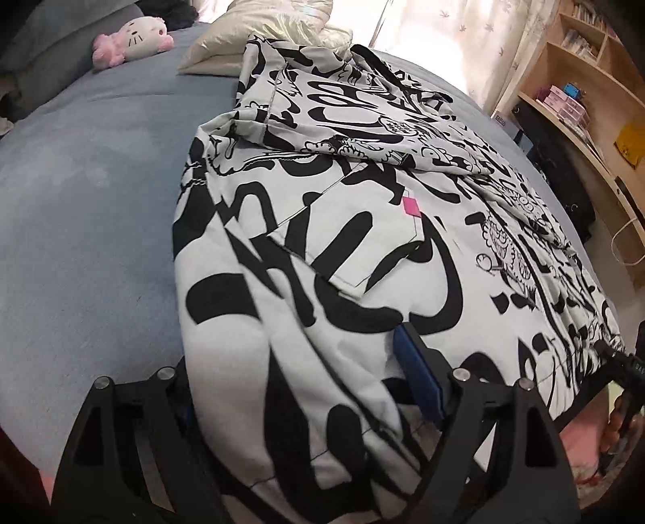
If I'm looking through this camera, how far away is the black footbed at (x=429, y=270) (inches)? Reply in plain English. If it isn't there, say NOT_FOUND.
NOT_FOUND
From this vantage point, how far off is pixel (x=281, y=270) (inches)? Reply in plain English.
Its depth is about 5.2 in.
Camera distance of the jacket at (x=363, y=250) (inches)? Reply in plain English. If it isn't there, say NOT_FOUND.
I'd estimate 6.0 in.
how far apart pixel (x=239, y=401) and pixel (x=334, y=271)
Measure in inches. Reply in plain English.
Roughly 3.5 in.
